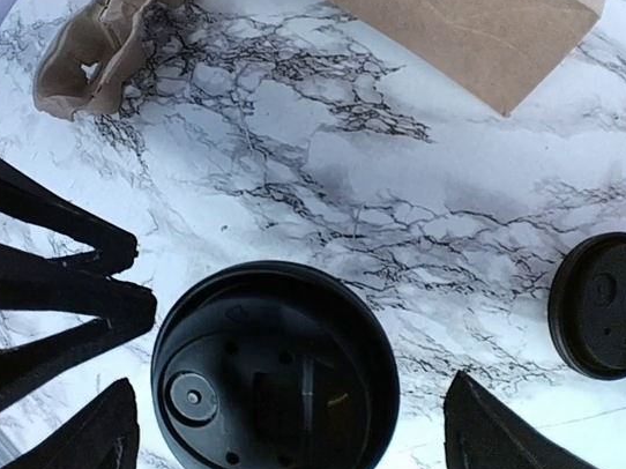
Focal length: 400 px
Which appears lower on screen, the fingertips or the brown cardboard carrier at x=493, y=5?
The fingertips are lower in the picture.
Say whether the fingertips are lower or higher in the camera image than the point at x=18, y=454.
The fingertips are higher in the camera image.
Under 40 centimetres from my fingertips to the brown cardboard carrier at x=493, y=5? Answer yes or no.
yes
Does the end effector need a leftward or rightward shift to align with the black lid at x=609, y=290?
For the black lid at x=609, y=290, it's right.
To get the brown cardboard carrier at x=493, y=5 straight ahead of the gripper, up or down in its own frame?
Go up.
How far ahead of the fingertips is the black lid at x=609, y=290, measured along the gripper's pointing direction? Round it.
7 centimetres along the approach axis.
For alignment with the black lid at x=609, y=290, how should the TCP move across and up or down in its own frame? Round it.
Move 18 centimetres to the right and 3 centimetres down.
